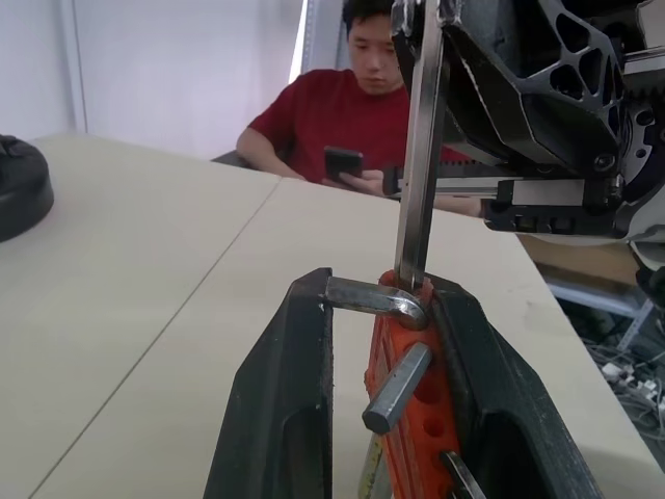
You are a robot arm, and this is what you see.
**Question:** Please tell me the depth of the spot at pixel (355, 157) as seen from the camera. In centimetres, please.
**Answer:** Estimated at 79.8 centimetres.

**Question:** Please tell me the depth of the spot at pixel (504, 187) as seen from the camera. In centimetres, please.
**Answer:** Estimated at 11.6 centimetres.

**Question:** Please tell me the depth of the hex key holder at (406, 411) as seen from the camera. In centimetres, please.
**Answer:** Estimated at 6.8 centimetres.

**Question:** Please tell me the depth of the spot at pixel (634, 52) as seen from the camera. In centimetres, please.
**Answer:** Estimated at 10.1 centimetres.

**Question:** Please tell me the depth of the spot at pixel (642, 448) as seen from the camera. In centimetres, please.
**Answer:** Estimated at 30.5 centimetres.

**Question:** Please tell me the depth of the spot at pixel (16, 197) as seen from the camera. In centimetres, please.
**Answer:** Estimated at 38.7 centimetres.

